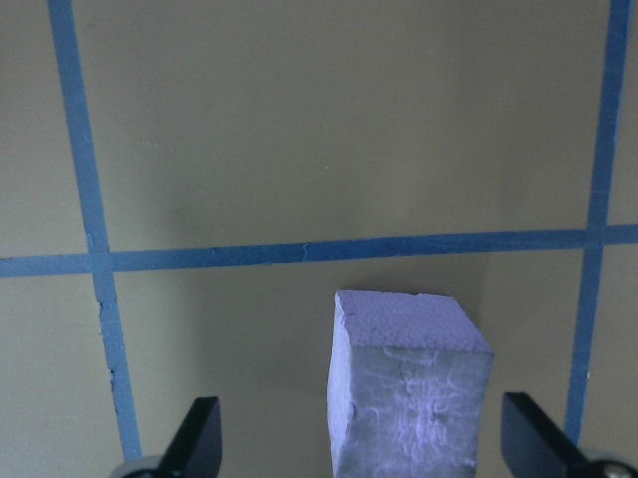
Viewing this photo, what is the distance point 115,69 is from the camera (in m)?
0.198

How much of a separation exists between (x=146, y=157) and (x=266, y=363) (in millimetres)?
116

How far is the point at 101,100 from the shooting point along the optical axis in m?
0.201

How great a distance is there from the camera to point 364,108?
20.6 cm

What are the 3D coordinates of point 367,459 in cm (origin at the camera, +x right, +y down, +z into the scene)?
(1.7, 8.8, 18.1)

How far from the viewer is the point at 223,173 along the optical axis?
211 millimetres

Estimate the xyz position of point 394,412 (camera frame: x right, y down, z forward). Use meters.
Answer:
(0.027, 0.068, 0.177)

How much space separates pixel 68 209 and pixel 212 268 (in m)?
0.071

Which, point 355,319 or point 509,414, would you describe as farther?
point 355,319

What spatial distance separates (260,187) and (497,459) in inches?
7.75

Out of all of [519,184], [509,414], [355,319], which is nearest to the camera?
[509,414]

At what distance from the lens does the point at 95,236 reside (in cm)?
21.6

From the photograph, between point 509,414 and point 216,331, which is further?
point 216,331

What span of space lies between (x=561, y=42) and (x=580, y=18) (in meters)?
0.012

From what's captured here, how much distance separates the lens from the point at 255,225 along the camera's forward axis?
0.217m

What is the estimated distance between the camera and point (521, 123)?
0.210 m

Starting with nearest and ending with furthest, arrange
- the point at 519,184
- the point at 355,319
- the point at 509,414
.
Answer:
the point at 509,414
the point at 355,319
the point at 519,184

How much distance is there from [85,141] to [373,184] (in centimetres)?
13.1

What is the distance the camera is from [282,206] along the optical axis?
0.215 metres

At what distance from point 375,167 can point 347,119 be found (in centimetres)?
2.5

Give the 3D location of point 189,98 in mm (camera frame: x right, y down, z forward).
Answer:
(-59, -61, 202)

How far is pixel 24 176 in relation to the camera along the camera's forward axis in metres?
0.208
